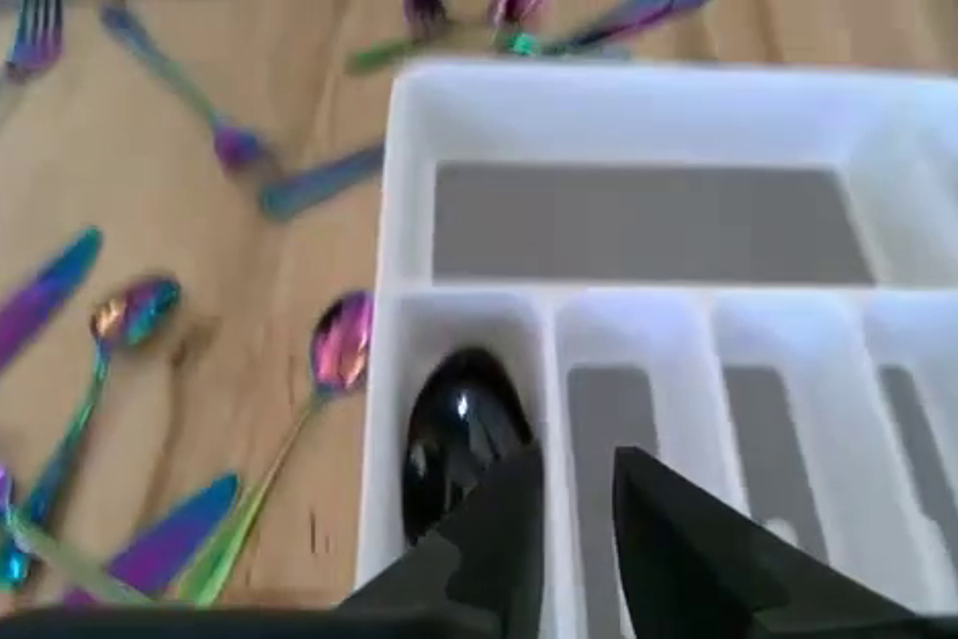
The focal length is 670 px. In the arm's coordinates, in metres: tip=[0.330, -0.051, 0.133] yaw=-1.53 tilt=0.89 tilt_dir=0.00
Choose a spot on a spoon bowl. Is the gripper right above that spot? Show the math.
Spoon bowl: pixel (463, 451)
Going straight down, the gripper lands at: (527, 625)
Offset right in the picture ≈ -0.024 m
Offset up in the picture ≈ 0.053 m
Picture right, in the arm's axes = (cos(yaw), sin(yaw)) = (cos(-1.53), sin(-1.53)) = (0.041, -0.999)
Picture up, in the arm's axes = (-sin(yaw), cos(yaw)) = (0.999, 0.041)
Move = offset right × picture right + offset up × picture up = -0.024 × (0.041, -0.999) + 0.053 × (0.999, 0.041) = (0.052, 0.026) m
Goal = tip + move = (0.330, -0.051) + (0.052, 0.026) = (0.382, -0.025) m
Length of the move = √(0.052² + 0.026²) = 0.058 m
Lined up (within 0.02 m)? 0.058 ≥ 0.02, so no
